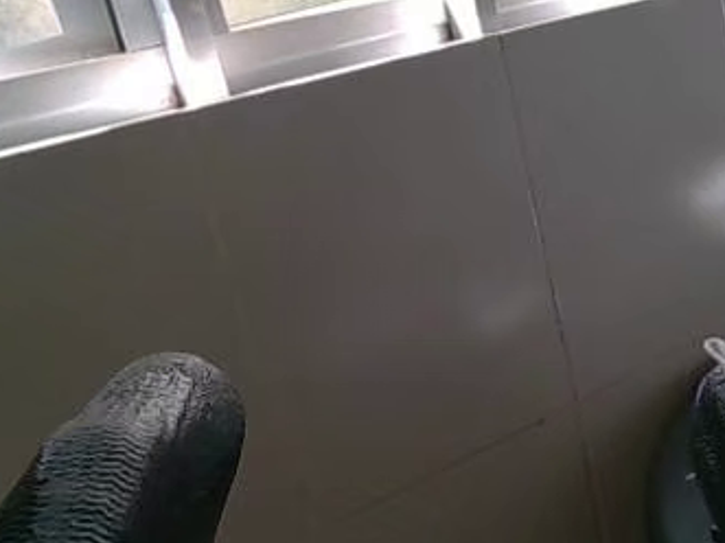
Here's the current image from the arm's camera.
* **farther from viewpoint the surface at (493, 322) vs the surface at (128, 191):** The surface at (493, 322)
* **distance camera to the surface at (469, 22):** 569 mm
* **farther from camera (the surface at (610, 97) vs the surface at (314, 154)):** The surface at (610, 97)
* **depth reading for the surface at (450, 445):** 515 mm
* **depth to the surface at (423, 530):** 512 mm
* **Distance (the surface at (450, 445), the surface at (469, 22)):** 269 mm
